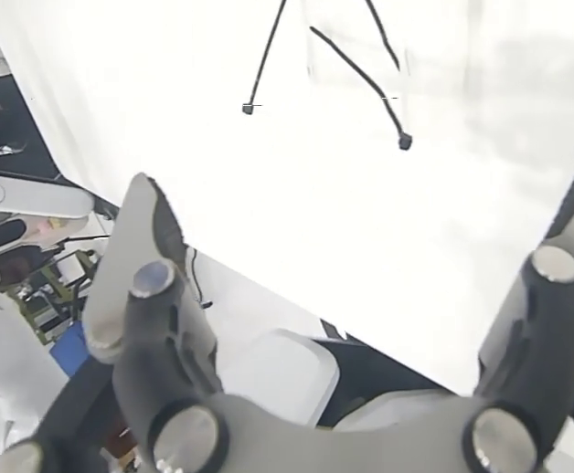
the point at <382, 197> distance to camera: 21.5 centimeters
farther from viewpoint the point at <454, 4> vs the point at <127, 375>: the point at <454, 4>
the point at <418, 50> z-depth: 15.4 centimeters
nearer to lens (the point at <455, 236> / the point at <527, 62>): the point at <527, 62>
estimated 3D distance, the point at <454, 4> to the point at <527, 62>: 3.5 centimeters
real distance the point at <37, 83> to the point at <418, 50>: 60.5 centimeters
range to the point at <37, 83>: 59.7 centimeters
